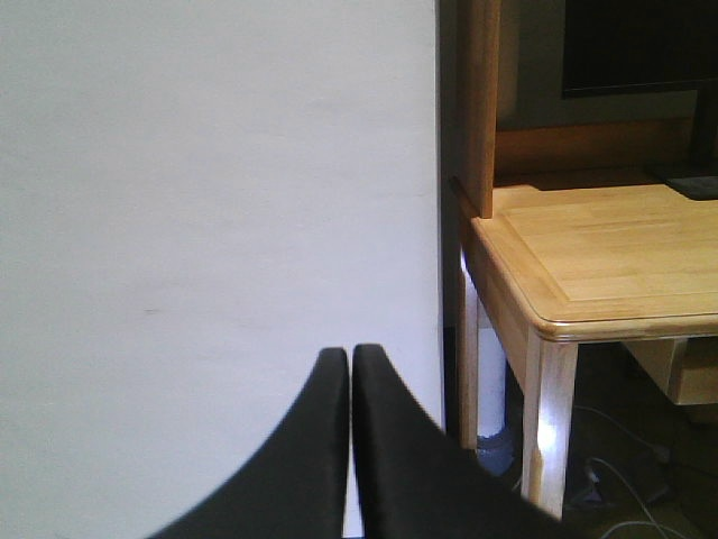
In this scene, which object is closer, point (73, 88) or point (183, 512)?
point (73, 88)

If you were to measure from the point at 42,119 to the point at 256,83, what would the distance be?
29.8cm

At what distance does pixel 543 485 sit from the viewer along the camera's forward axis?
25.29 inches

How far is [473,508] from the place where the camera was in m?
0.064

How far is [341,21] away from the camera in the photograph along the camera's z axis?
2.343 feet

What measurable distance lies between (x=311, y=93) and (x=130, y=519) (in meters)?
0.862

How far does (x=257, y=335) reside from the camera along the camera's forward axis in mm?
891

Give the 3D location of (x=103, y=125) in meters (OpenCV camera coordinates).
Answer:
(-0.333, -0.164, 0.766)

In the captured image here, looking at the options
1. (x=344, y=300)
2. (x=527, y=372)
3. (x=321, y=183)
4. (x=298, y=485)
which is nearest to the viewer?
(x=298, y=485)

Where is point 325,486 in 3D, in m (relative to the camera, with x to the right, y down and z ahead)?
(-0.003, 0.030, 0.069)

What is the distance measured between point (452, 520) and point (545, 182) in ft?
3.107

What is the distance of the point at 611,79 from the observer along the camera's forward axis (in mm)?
816

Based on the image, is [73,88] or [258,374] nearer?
[73,88]

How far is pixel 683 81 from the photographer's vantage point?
82.1 cm

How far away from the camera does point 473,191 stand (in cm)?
84.1

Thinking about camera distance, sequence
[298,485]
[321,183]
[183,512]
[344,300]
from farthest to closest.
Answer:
1. [183,512]
2. [344,300]
3. [321,183]
4. [298,485]

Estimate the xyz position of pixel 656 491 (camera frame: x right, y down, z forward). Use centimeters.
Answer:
(67.4, 53.8, 122.7)

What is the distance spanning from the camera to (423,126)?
2.489 feet

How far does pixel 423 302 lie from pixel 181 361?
0.405 m

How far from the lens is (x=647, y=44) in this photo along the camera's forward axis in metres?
0.797

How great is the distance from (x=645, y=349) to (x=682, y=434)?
94.5cm

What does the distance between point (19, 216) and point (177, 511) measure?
0.607 m

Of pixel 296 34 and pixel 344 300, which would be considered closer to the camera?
pixel 296 34
